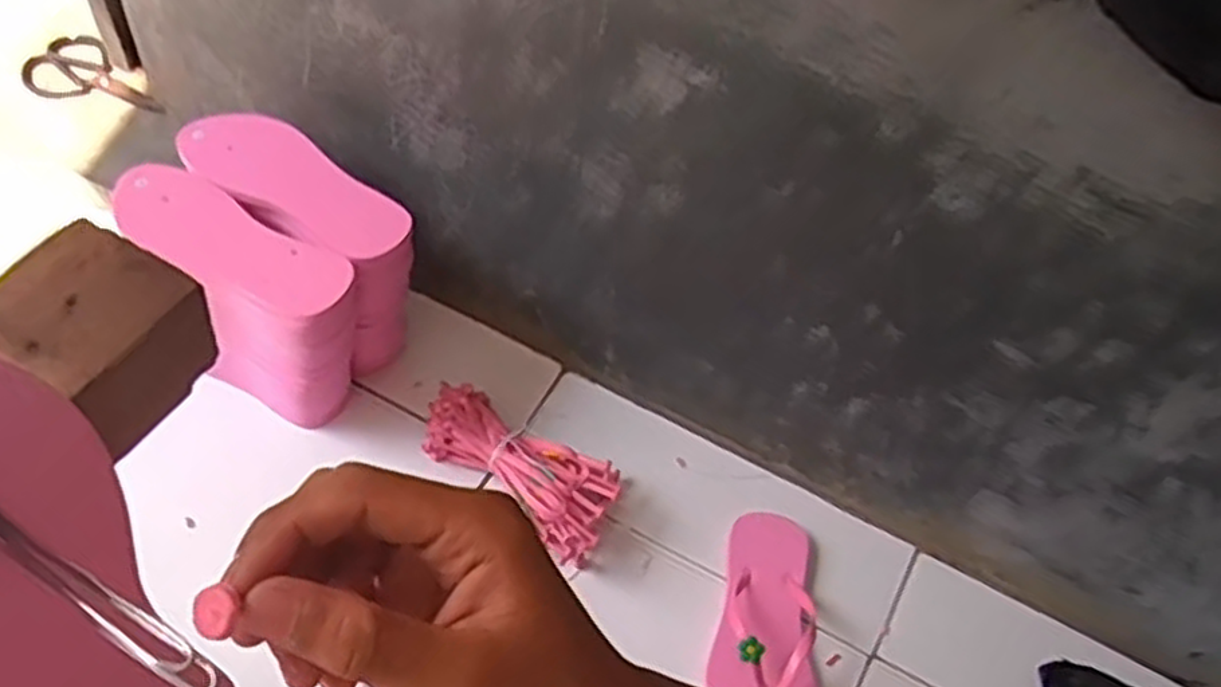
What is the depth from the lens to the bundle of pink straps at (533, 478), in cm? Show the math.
Edge pixels: (426, 424), (606, 525)
Real size across the view ≈ 20.2 cm
Size in pixels = √((606 − 426)² + (525 − 424)²) = 206 px
Focal length ≈ 920 px
Depth = focal length × real size / size in pixels = 920 × 20.2 / 206 = 90.2 cm
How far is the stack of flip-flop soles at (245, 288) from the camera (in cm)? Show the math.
Edge pixels: (113, 210), (354, 348)
Real size across the view ≈ 27.1 cm
Size in pixels = √((354 − 113)² + (348 − 210)²) = 278 px
Depth = focal length × real size / size in pixels = 920 × 27.1 / 278 = 89.7 cm
